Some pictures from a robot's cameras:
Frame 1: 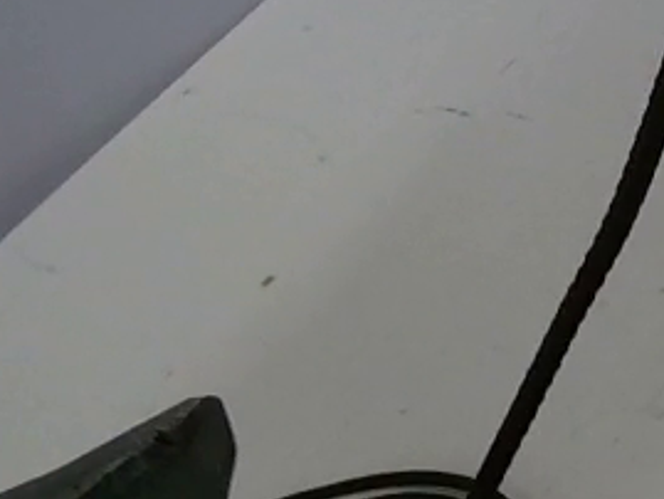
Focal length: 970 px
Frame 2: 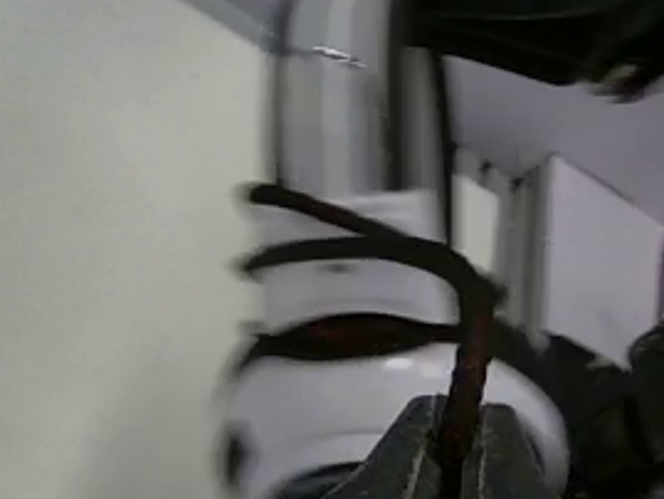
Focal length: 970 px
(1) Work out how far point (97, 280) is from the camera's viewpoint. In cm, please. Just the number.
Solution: 50.0
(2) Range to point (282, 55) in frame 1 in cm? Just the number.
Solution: 56.4
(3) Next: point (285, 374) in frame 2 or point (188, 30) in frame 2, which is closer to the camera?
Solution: point (285, 374) in frame 2
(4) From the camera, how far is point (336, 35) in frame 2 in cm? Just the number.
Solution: 24.9
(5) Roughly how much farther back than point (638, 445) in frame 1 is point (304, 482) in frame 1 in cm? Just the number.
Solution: 6.4
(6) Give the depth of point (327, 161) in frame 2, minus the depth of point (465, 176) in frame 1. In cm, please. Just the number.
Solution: -16.4
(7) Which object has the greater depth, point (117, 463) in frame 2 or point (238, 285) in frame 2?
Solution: point (238, 285) in frame 2
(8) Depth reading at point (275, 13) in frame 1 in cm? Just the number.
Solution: 60.7
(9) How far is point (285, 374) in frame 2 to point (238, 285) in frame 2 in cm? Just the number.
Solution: 30.0
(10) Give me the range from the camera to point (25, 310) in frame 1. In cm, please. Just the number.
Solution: 52.1
